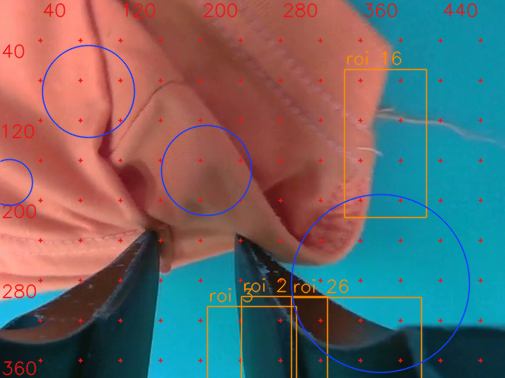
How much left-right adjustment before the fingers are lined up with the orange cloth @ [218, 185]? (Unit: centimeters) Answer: Roughly 0.7 cm right.
